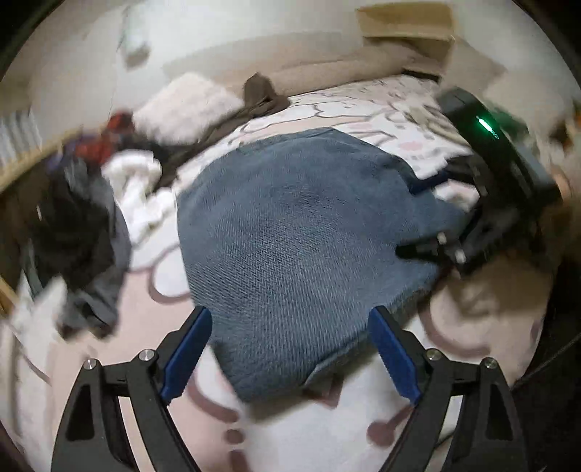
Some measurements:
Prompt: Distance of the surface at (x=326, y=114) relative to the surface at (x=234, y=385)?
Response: 66.5 cm

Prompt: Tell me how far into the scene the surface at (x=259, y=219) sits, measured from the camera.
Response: 18.9 cm

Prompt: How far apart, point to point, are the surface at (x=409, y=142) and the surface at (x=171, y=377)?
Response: 47.0 cm

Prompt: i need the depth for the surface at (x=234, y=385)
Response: 10.7 cm

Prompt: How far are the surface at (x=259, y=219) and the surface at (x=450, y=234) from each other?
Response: 15.5 cm

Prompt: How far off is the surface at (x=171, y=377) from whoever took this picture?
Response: 6.2 cm

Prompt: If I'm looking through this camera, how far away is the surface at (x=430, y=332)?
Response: 12.6 cm

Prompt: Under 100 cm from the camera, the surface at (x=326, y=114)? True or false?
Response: true

